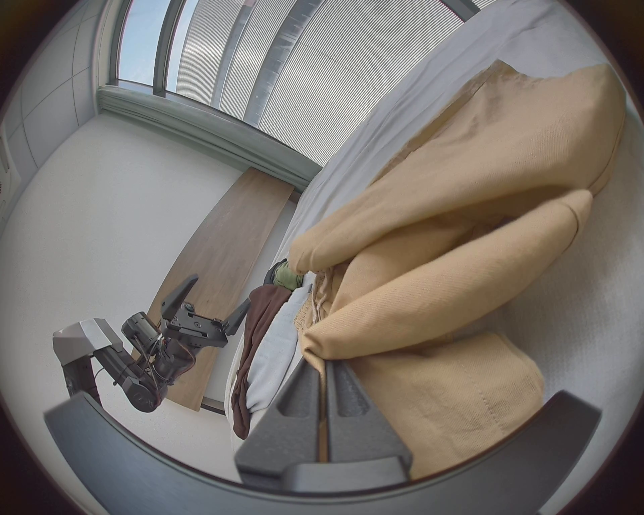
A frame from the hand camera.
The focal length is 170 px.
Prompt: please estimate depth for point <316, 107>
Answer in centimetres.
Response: 87.5 centimetres

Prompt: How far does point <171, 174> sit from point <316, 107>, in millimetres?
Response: 1078 millimetres

